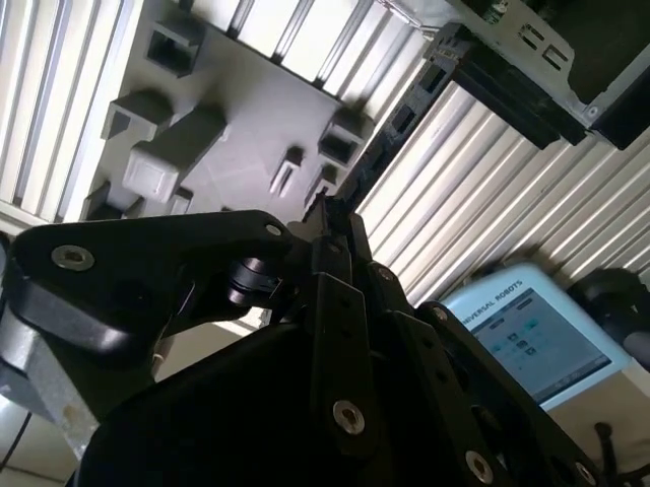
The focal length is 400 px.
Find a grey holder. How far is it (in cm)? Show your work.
Pixel: (147, 109)
Opposite edges: (107, 115), (172, 115)
Apparent size = 172 - 107 = 65 px
Physical size ≈ 4.9 cm
Depth = focal length · physical size / apparent size = 400 · 4.9 / 65 = 30.2 cm
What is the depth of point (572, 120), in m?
0.20
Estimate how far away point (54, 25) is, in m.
0.32
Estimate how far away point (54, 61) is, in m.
0.33
